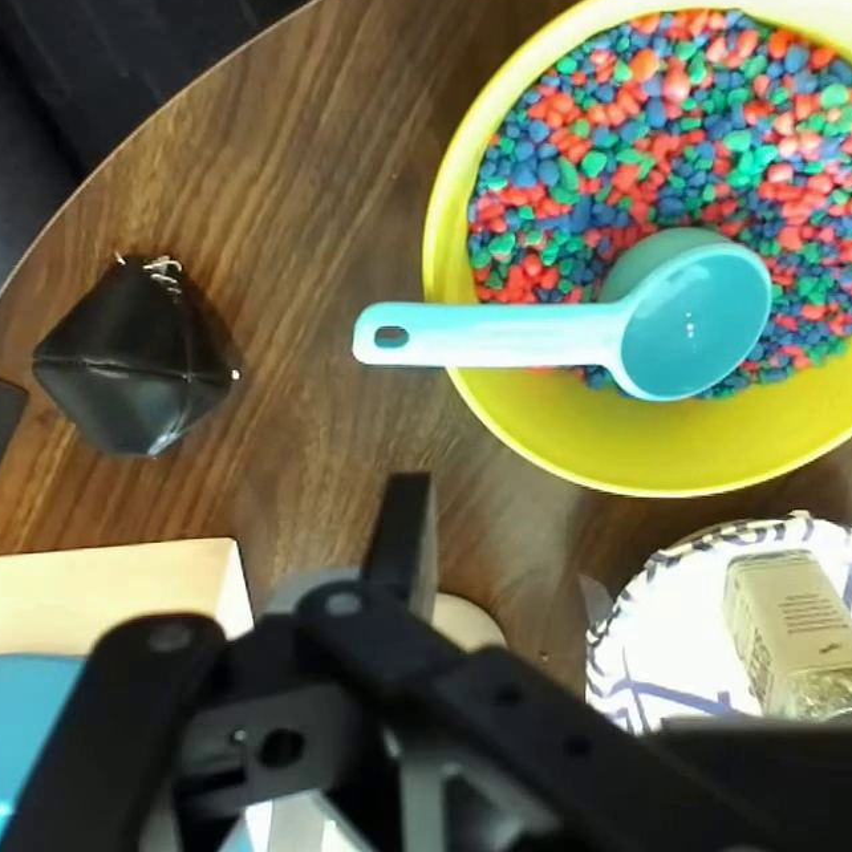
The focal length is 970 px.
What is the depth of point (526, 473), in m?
0.413
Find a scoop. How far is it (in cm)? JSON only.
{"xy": [689, 316], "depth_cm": 33.1}
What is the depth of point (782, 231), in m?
0.329
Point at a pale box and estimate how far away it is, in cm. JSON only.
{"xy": [61, 593], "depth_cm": 38.1}
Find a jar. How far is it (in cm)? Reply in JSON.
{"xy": [790, 628], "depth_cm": 40.1}
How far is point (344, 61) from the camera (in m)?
0.322
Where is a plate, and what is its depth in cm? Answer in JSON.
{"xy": [658, 661], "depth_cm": 46.5}
